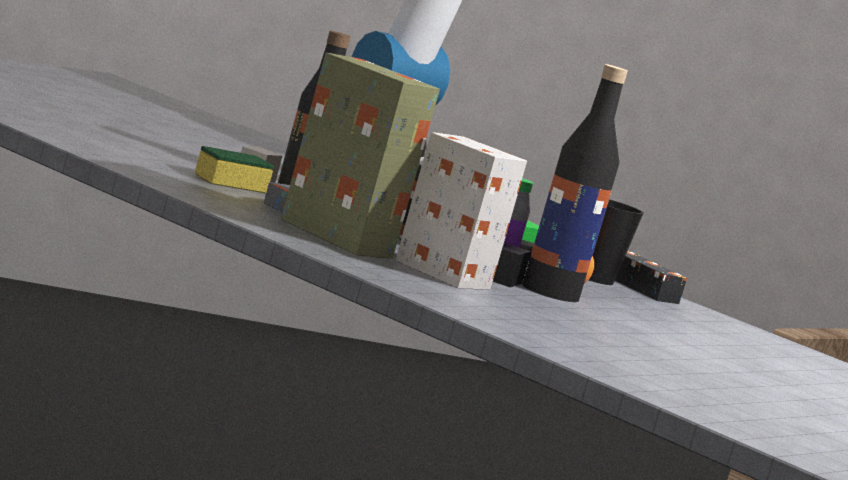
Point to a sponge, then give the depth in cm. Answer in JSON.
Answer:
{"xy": [234, 169], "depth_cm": 292.2}

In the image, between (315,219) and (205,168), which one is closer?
(315,219)

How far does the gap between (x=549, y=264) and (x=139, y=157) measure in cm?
59.7

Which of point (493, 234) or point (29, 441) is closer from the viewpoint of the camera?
point (493, 234)

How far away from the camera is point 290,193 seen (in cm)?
278.3

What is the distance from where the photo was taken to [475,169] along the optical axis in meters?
2.651

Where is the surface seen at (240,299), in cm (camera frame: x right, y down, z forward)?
(-49.1, 15.9, 584.7)

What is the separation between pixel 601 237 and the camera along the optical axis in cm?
297.1

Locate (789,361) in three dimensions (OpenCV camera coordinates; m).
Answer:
(0.468, 0.156, 2.797)

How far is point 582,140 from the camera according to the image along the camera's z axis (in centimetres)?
275.2

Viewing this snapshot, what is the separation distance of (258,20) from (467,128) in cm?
68.4

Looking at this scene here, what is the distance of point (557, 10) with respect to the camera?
19.647 feet

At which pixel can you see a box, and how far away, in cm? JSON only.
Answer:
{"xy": [359, 155], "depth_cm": 269.9}

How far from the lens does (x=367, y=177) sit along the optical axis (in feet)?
8.813

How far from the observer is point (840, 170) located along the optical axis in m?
6.485

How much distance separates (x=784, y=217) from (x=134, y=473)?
109.13 inches

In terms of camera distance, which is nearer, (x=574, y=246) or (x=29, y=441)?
(x=574, y=246)

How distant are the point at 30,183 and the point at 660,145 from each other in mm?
1812

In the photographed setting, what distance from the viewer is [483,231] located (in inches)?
104.77
